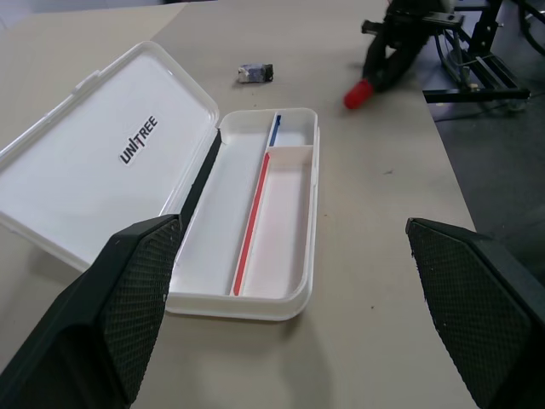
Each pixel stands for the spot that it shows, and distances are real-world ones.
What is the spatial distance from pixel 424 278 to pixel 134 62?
9.95 inches

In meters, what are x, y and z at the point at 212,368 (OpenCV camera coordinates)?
(-0.030, 0.082, 0.168)

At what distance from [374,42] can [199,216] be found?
25.7cm

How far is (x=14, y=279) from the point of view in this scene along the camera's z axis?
0.721ft

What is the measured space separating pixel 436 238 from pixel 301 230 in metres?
0.14

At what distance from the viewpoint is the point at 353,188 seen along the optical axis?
248 mm

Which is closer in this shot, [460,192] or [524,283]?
[524,283]

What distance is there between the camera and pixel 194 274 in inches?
8.12

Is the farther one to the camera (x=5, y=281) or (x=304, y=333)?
(x=5, y=281)

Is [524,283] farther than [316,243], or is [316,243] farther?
[316,243]

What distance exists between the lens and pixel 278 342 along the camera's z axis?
0.17 m

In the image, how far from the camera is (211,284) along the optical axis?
0.658 feet

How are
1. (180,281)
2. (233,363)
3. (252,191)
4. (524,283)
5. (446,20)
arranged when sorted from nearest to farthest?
(524,283) < (233,363) < (180,281) < (252,191) < (446,20)

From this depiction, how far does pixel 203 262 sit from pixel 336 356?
0.319 feet

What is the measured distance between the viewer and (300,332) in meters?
0.18

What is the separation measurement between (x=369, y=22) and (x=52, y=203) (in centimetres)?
35.4

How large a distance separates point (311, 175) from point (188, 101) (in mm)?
131

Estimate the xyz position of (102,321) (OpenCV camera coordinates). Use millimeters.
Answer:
(-30, 20, 58)

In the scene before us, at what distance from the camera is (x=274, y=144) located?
29.3 cm

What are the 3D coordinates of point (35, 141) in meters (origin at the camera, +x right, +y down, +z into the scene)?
(-0.123, -0.033, 0.172)

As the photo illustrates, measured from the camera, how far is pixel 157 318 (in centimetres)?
8.2

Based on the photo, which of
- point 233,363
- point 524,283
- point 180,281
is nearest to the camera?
point 524,283

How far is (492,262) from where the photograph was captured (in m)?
0.07
